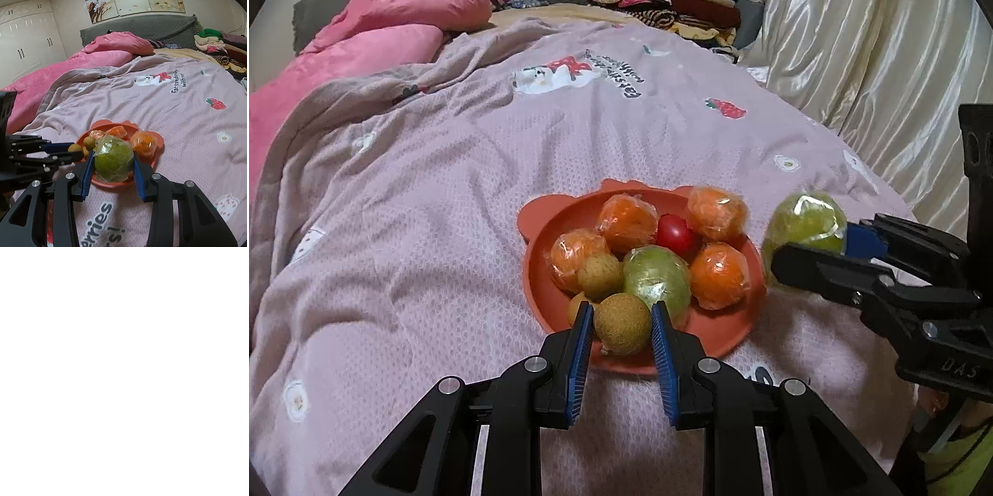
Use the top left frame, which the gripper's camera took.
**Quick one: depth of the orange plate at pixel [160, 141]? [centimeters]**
20

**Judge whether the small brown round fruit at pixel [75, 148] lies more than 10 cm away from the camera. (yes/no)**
yes

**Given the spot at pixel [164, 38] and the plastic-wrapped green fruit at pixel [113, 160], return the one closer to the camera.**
plastic-wrapped green fruit at pixel [113, 160]

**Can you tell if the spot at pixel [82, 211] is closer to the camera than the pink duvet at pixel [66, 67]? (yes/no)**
yes

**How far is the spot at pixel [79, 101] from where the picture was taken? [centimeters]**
35

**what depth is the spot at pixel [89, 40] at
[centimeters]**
175

